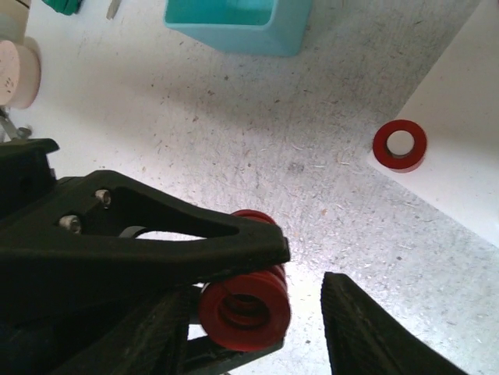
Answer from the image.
Estimate how far from the lens the large red spring at <245, 310> is. (in mm) approximately 104 millimeters
What would it take, sideways and vertically, for the arm to point at the large red spring at <245, 310> in mm? left 2 millimeters and down 12 millimeters
